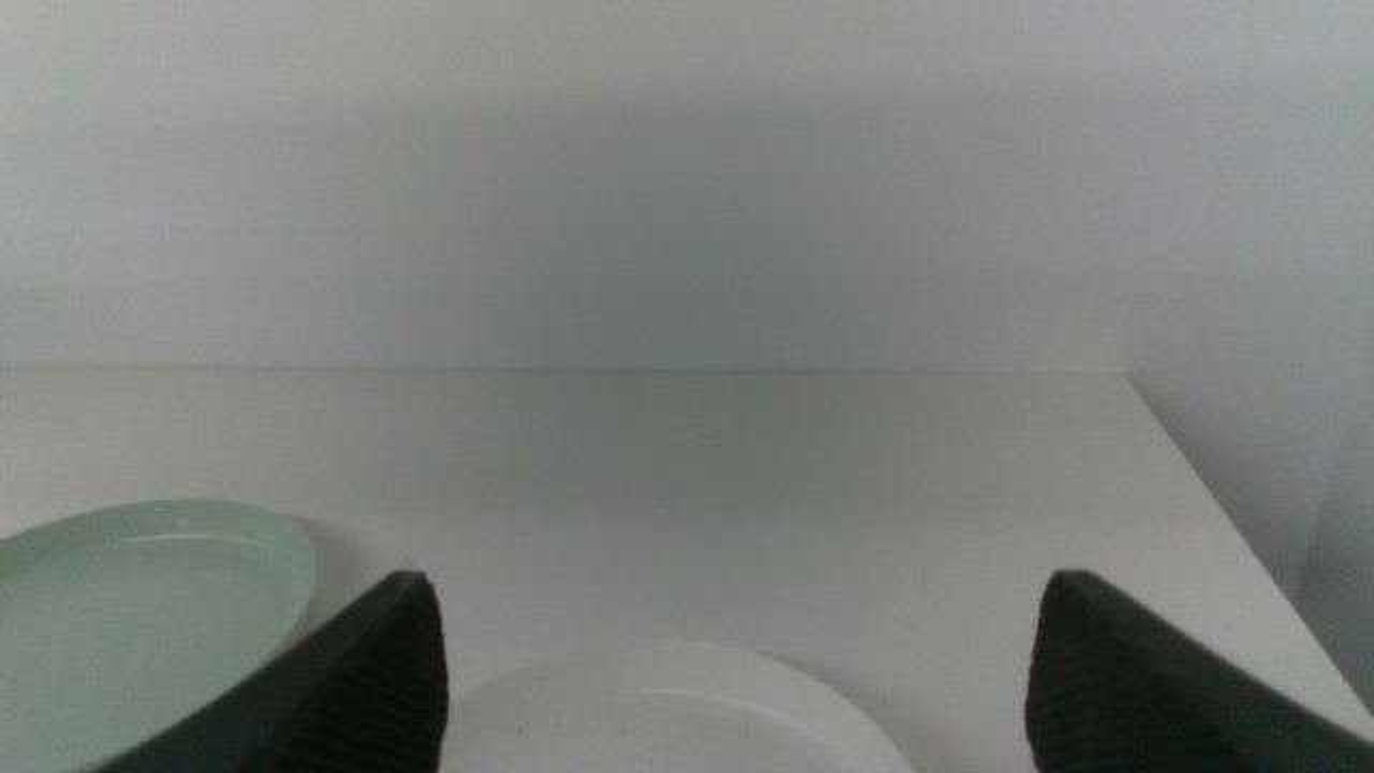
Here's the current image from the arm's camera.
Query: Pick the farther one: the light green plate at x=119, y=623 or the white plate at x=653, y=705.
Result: light green plate
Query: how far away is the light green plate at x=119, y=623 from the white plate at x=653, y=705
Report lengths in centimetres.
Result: 24.1
